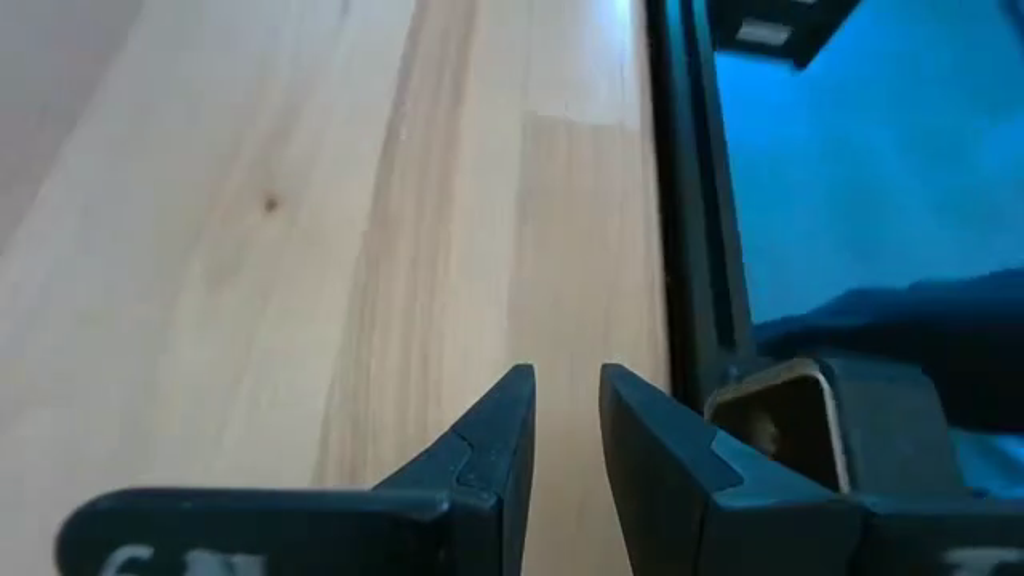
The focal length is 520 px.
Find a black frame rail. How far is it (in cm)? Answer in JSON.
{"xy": [688, 240], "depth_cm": 18.1}
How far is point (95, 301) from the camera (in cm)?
14.4
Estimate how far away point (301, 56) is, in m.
0.19
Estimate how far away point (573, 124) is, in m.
0.20
